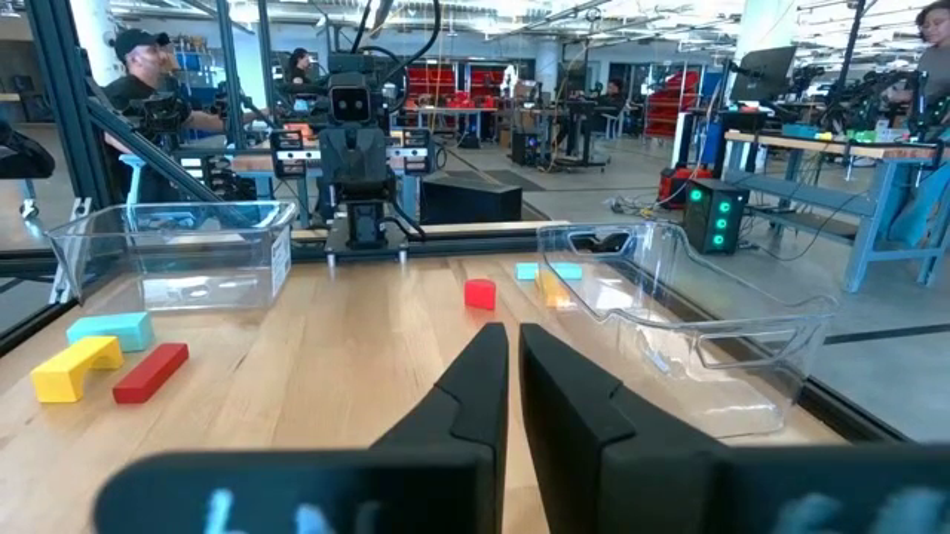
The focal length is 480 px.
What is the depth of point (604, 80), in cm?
521.2
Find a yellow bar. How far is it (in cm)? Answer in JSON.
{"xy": [74, 368], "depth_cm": 39.9}
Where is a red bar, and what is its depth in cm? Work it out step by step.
Position in the image: (152, 370)
Edge pixels: (118, 404), (184, 343)
Apparent size = √((184 - 118)² + (404 - 343)²) = 90 px
Physical size ≈ 7.6 cm
Depth = focal length · physical size / apparent size = 480 · 7.6 / 90 = 40.5 cm
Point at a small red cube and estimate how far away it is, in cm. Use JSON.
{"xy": [478, 294], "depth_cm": 58.8}
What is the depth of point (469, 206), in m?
2.657
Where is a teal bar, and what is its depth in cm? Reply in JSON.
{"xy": [109, 330], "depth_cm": 46.0}
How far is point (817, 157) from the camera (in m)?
3.570
